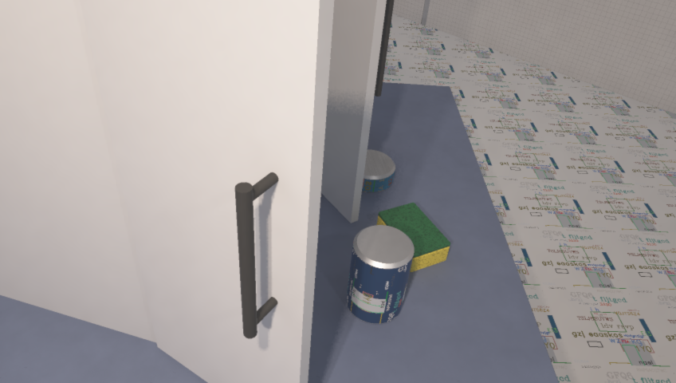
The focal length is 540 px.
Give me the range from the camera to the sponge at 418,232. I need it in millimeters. About 776 mm.
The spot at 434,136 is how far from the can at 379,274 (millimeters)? About 491 mm.
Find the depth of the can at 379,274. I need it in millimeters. About 626 mm.
